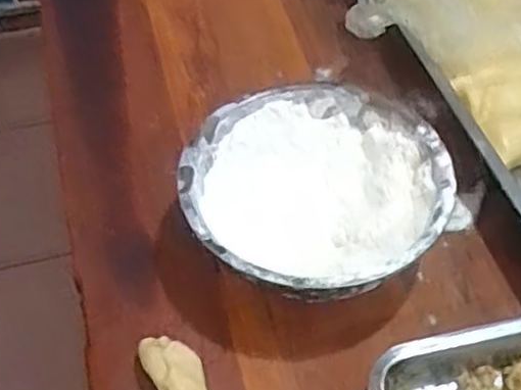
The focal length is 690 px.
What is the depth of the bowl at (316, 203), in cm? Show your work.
Edges: (175, 189), (457, 189)
True span: about 24.7 cm
Span in the image = 457 - 175 = 282 px
Depth = focal length * true span / span in the image = 690 * 24.7 / 282 = 60.4 cm
